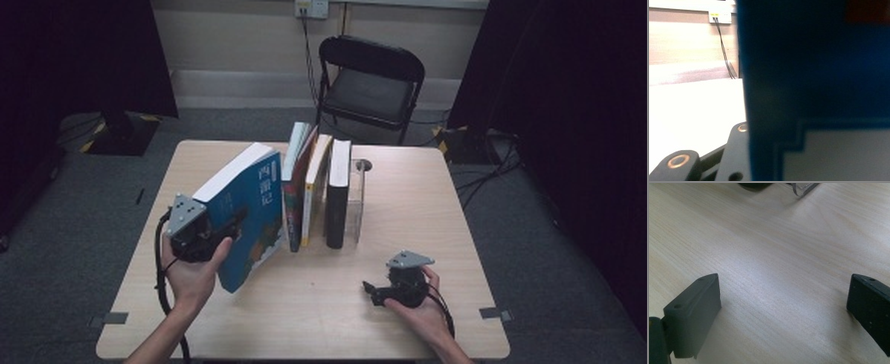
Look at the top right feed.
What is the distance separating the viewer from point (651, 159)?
0.940ft

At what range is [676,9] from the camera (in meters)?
1.251

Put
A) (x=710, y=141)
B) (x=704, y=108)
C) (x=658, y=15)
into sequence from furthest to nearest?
1. (x=658, y=15)
2. (x=704, y=108)
3. (x=710, y=141)

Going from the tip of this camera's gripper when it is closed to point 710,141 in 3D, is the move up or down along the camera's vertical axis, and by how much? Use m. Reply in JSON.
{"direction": "down", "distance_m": 0.089}

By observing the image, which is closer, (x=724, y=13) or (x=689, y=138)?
(x=689, y=138)

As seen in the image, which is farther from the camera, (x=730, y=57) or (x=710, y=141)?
(x=730, y=57)

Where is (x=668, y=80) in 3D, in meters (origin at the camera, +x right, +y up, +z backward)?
(-0.870, 0.088, -1.499)

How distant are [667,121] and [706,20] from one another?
1.206 metres

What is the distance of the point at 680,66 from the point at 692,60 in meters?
0.111

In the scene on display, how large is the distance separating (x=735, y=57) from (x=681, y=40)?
1.445 feet

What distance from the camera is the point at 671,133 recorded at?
331 mm

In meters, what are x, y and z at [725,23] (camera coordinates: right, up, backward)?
(-0.363, 0.563, -1.402)

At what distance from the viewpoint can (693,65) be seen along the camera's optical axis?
4.939ft

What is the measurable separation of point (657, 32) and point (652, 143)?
1.258 m

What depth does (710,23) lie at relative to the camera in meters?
1.367

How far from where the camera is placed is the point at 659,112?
1.240 feet

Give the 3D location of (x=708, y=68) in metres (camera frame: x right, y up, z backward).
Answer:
(-0.550, 0.204, -1.558)

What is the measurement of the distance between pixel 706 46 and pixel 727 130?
1.269m

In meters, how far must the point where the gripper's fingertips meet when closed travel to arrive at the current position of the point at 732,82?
0.415

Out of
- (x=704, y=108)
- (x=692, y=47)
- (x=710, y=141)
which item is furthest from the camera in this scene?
(x=692, y=47)

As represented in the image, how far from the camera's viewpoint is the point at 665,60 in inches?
55.30

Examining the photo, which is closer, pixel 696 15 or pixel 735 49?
pixel 696 15

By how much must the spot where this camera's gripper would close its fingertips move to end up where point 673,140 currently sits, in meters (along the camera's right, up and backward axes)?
(-0.197, -0.085, -0.207)

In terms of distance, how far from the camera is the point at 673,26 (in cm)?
129.6

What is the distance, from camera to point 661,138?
1.055 ft

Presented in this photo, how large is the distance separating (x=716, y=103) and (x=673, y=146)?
0.135 m
